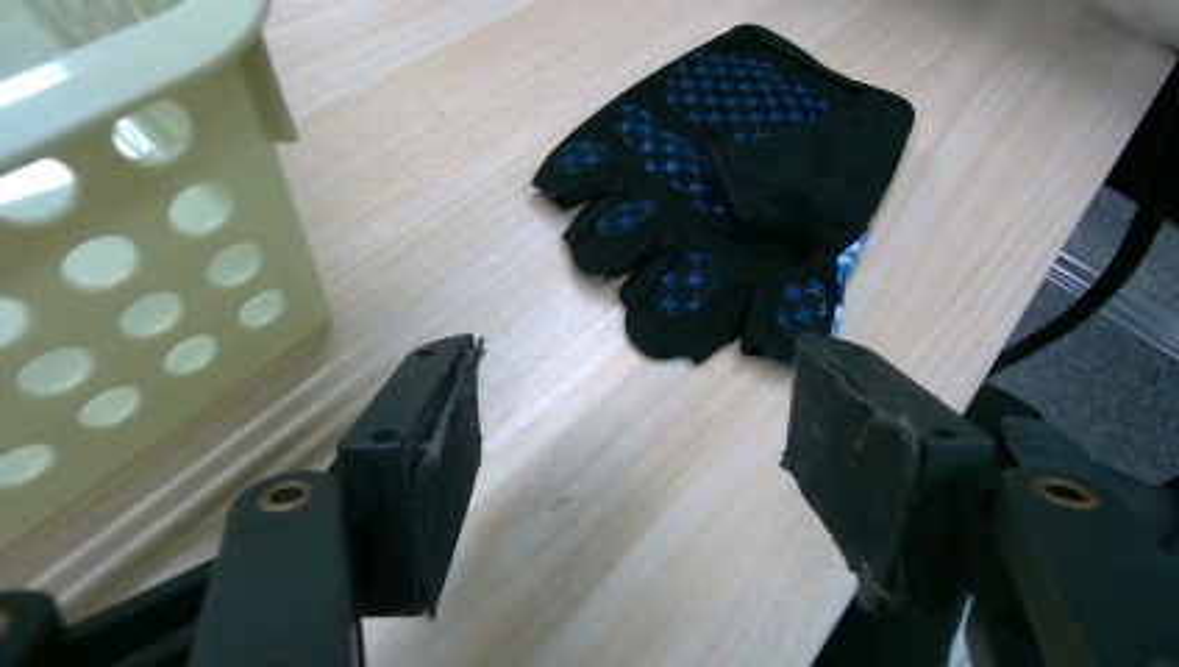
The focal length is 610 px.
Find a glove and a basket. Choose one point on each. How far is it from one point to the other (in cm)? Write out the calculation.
Glove: at (727, 170), depth ≈ 16.2 cm
Basket: at (162, 295), depth ≈ 9.8 cm
Offset in the image plane ≈ 11.3 cm
Depth offset = 16.2 − 9.8 = 6.4 cm
Total distance = √(offset in the image plane² + depth offset²) = √(11.3² + 6.4²) = 13.0 cm
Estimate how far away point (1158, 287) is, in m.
1.023
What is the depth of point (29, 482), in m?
0.103
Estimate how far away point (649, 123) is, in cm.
18.0
